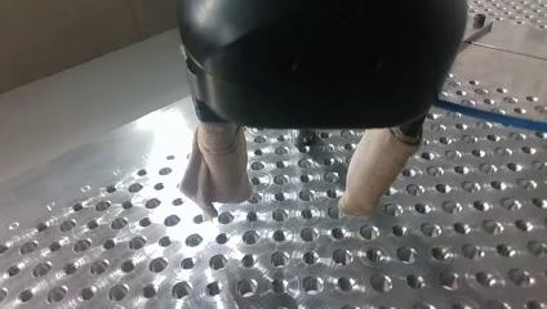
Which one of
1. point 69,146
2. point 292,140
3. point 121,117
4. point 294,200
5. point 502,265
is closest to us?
point 502,265

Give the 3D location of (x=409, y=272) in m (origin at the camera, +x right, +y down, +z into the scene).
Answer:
(0.056, 0.045, 0.168)

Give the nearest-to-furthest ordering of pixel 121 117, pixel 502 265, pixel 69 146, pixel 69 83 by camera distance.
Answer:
pixel 502 265 < pixel 69 146 < pixel 121 117 < pixel 69 83

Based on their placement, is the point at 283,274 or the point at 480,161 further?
the point at 480,161

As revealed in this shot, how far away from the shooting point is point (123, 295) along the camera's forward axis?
173 mm

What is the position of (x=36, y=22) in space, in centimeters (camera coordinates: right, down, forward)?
(-124.3, -74.5, 202.0)

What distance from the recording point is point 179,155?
0.252 m

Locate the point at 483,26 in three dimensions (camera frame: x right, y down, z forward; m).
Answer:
(0.191, -0.131, 0.367)

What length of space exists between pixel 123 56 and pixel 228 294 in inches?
93.78

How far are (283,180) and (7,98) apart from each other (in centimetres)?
223.8

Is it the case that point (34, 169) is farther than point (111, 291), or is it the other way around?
point (34, 169)

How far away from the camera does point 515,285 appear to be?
0.159m

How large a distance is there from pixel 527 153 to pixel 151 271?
0.214m

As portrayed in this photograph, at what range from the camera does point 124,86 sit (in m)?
1.950

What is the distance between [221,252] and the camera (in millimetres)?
186

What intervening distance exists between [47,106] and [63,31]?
52.9cm

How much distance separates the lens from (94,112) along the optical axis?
176.3cm

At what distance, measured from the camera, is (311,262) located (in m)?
0.178

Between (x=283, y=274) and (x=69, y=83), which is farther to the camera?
(x=69, y=83)

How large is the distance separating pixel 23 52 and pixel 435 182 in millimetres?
2368

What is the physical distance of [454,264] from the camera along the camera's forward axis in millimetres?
170

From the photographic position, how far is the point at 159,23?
2511 millimetres

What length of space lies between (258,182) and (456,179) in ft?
0.353
